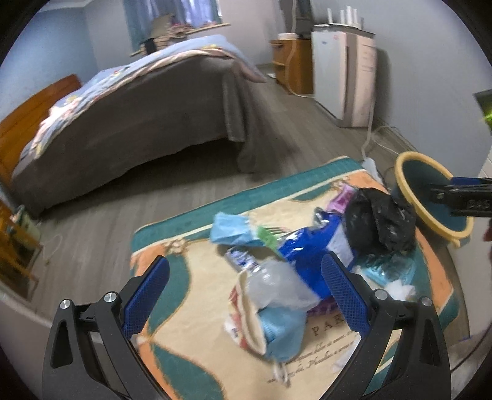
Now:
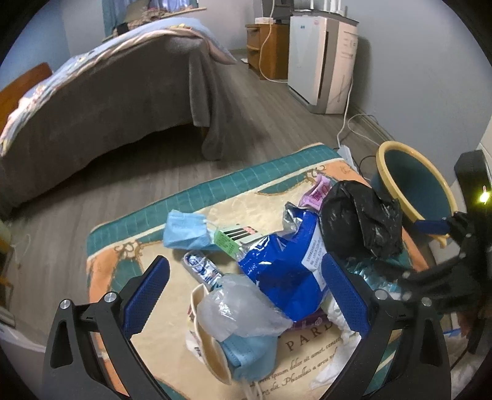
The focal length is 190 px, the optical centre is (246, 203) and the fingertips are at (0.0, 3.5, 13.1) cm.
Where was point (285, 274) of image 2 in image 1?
[314, 257]
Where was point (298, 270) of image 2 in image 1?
[325, 252]
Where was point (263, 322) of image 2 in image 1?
[296, 295]
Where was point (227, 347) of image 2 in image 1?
[265, 320]
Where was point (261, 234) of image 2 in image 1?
[295, 229]
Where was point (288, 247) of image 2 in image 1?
[317, 237]
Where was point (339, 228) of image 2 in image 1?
[358, 227]
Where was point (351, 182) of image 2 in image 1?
[370, 189]
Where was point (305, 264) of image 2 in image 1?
[329, 248]
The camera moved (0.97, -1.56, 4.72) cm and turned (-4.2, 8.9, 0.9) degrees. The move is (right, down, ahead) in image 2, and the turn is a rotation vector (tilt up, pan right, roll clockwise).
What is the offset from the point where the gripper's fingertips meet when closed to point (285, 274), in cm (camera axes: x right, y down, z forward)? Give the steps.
In image 1: (314, 257)
Lens distortion: small
Without the rotation = (314, 257) rotated by (4.2, -8.9, -0.9) degrees = (282, 240)
Shift in y = 240 - 274 = -34 px
Pixels from centre = 240 - 203 = 37 px
Depth = (focal length * move down - pixels from centre * move ahead) / shift = (190 * (-1.56) - 37 * 4.72) / (-34) = (-296.4 - 174.64) / (-34) = -471.04 / (-34) = 13.9 cm
Right of the camera ~ 3.1 cm
Down from the camera ~ 5.6 cm
Offset = (right, down, depth) - fingertips = (3.1, 5.6, 13.9) - (0.0, 3.5, 13.1) = (3.1, 2.1, 0.8) cm
Would the fingertips close on that exact spot? no
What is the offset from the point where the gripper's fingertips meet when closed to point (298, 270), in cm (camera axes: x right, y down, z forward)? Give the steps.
In image 1: (325, 252)
Lens distortion: small
Without the rotation = (325, 252) rotated by (4.2, -8.9, -0.9) degrees = (292, 234)
Shift in y = 234 - 270 = -36 px
Pixels from centre = 234 - 203 = 31 px
Depth = (focal length * move down - pixels from centre * move ahead) / shift = (190 * (-1.56) - 31 * 4.72) / (-36) = (-296.4 - 146.32) / (-36) = -442.72 / (-36) = 12.3 cm
Right of the camera ~ 3.6 cm
Down from the camera ~ 4.7 cm
Offset = (right, down, depth) - fingertips = (3.6, 4.7, 12.3) - (0.0, 3.5, 13.1) = (3.6, 1.2, -0.8) cm
Would the fingertips close on that exact spot? maybe
